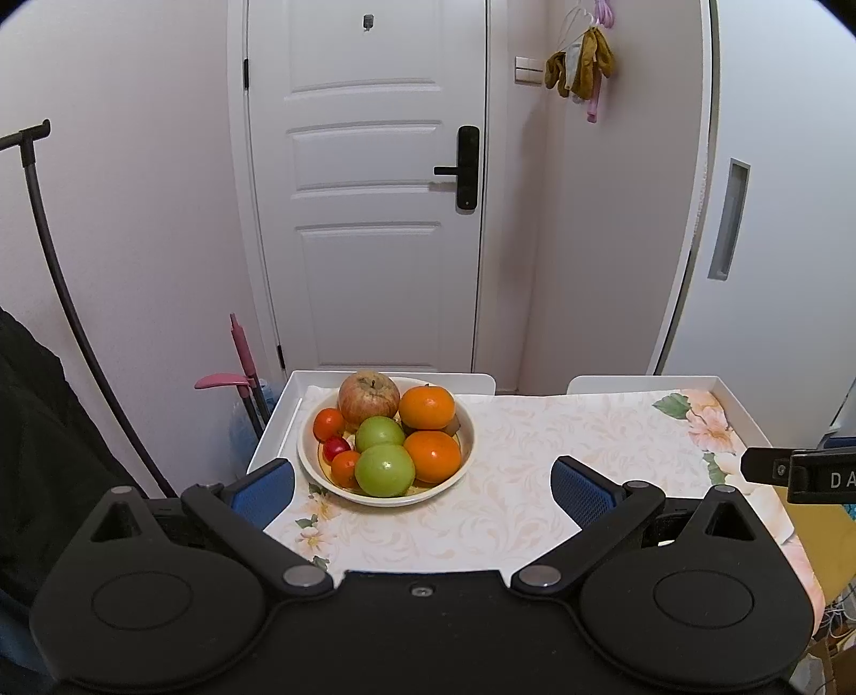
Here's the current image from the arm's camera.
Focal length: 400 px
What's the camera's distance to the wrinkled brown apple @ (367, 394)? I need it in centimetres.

About 43.5cm

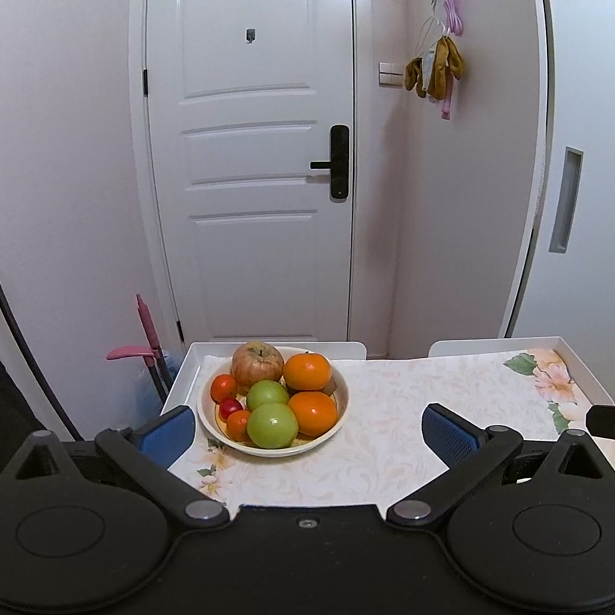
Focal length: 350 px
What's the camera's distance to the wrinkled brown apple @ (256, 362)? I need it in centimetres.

About 44.9cm

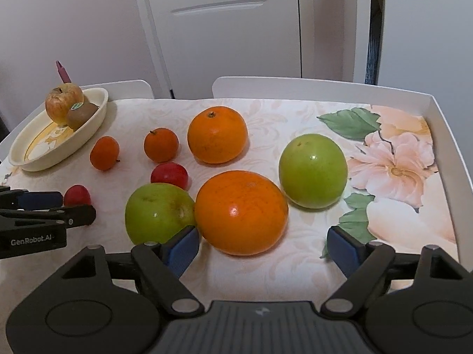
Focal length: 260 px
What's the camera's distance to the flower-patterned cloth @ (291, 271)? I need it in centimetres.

About 16.4cm

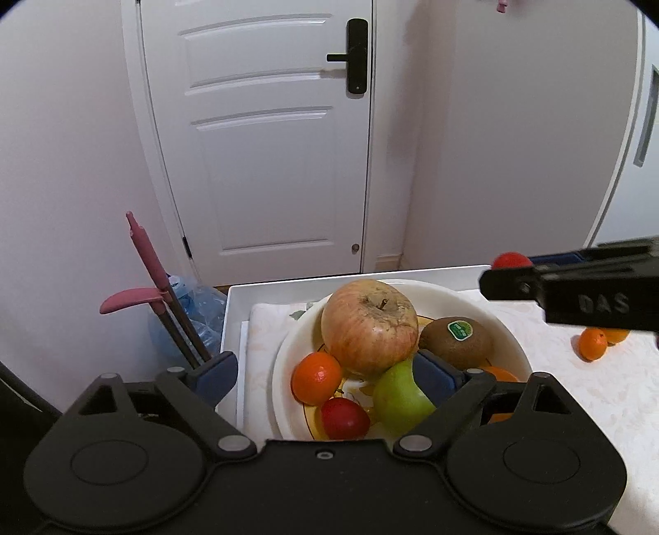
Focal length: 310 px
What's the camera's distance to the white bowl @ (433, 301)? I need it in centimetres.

About 26.8cm

